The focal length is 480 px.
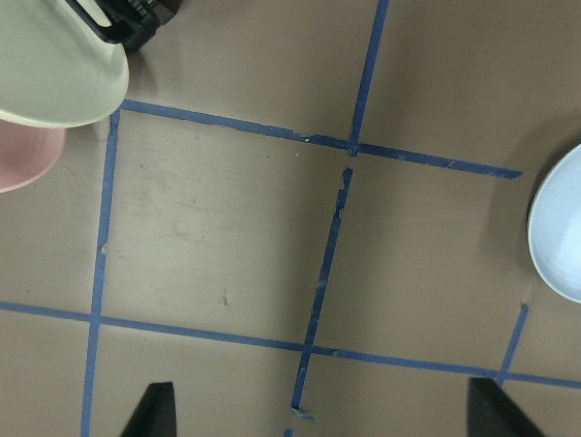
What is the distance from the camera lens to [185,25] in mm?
456

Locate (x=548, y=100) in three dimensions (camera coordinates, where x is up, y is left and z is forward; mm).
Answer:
(121, -266, 500)

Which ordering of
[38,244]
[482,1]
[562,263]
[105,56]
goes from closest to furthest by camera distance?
[105,56], [482,1], [38,244], [562,263]

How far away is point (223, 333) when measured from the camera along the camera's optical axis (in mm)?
548

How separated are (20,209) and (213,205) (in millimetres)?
200

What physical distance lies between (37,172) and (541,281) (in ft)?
1.76

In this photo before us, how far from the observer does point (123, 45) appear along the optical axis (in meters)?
0.44

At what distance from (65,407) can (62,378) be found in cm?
3.9

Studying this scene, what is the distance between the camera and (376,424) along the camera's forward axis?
0.59 metres

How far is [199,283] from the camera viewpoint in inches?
20.82

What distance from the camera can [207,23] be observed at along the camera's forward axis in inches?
17.98

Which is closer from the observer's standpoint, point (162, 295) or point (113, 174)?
point (113, 174)

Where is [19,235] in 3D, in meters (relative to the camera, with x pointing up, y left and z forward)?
(-0.018, 0.286, 0.499)

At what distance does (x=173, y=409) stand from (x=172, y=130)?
14.86 inches

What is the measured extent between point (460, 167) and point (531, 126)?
0.273 feet

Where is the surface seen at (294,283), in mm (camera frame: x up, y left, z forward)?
(-72, -4, 537)

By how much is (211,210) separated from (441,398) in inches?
14.29

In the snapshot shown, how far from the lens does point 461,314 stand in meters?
0.56

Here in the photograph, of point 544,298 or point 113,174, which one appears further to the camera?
point 544,298

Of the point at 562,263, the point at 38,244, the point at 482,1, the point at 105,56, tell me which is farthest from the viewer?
the point at 562,263

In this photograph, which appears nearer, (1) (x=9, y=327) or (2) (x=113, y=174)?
(2) (x=113, y=174)

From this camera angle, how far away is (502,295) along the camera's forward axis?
0.56 metres

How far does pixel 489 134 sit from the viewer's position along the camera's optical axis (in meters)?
0.51
